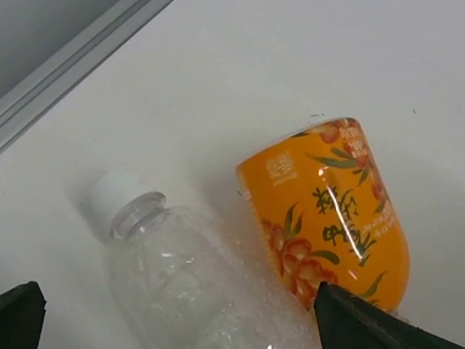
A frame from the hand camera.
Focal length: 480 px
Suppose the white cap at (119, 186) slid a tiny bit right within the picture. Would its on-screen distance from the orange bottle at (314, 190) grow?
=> no
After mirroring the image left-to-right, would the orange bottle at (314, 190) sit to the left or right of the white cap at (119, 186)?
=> left
